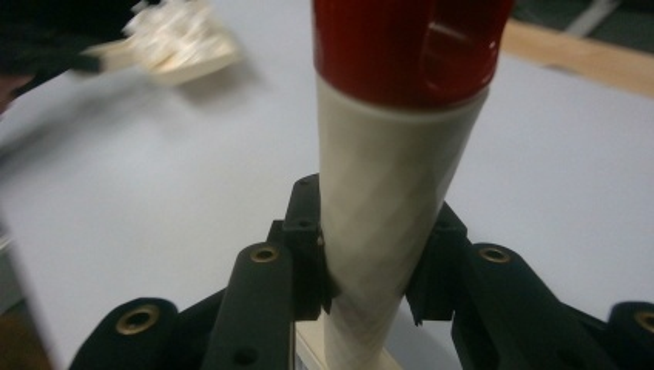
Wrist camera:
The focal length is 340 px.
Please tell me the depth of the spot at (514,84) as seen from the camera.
About 34.7 centimetres.
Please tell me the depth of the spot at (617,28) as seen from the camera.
About 136.3 centimetres.
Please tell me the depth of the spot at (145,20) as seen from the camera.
About 38.3 centimetres.
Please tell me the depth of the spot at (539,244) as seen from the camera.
About 24.7 centimetres.
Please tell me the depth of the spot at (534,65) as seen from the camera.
About 35.9 centimetres.
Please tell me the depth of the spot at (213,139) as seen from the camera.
About 36.7 centimetres.
